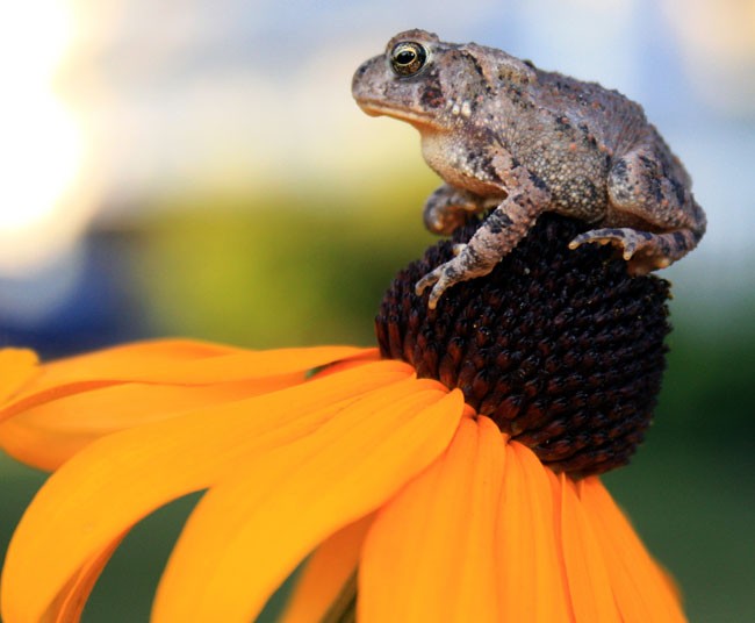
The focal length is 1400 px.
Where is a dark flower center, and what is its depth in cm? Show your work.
Location: (540, 344)
Edge pixels: (392, 284), (659, 388)
Apparent span = √((659 - 392)² + (388 - 284)²) = 287 px
Real span ≈ 1.7 cm
Distance from the camera = focal length × real span / apparent span = 1400 × 1.7 / 287 = 8.3 cm
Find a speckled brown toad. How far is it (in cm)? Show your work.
Location: (530, 156)
Edge pixels: (356, 76), (700, 236)
Apparent span = √((700 - 356)² + (236 - 76)²) = 379 px
Real span ≈ 2.3 cm
Distance from the camera = focal length × real span / apparent span = 1400 × 2.3 / 379 = 8.5 cm
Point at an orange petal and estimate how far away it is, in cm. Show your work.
Location: (300, 502)
Edge pixels: (153, 611), (460, 393)
Apparent span = √((460 - 153)² + (611 - 393)²) = 377 px
Real span ≈ 1.9 cm
Distance from the camera = focal length × real span / apparent span = 1400 × 1.9 / 377 = 7.1 cm
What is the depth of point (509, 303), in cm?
8.5
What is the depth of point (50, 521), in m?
0.071
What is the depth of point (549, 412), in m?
0.084
